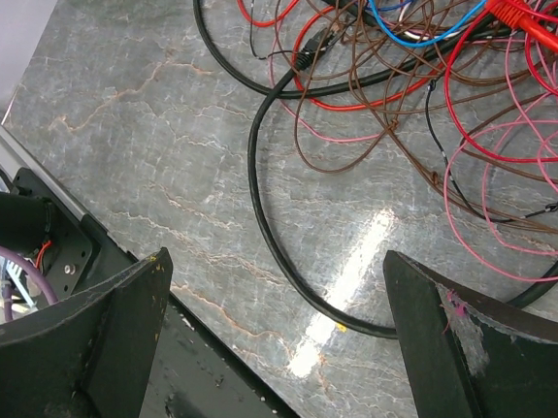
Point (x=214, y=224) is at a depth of 12in.
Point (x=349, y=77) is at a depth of 10in.
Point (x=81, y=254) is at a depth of 15in.
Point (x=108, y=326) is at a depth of 4in.
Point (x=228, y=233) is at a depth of 12in.
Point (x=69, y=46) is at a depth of 19in.
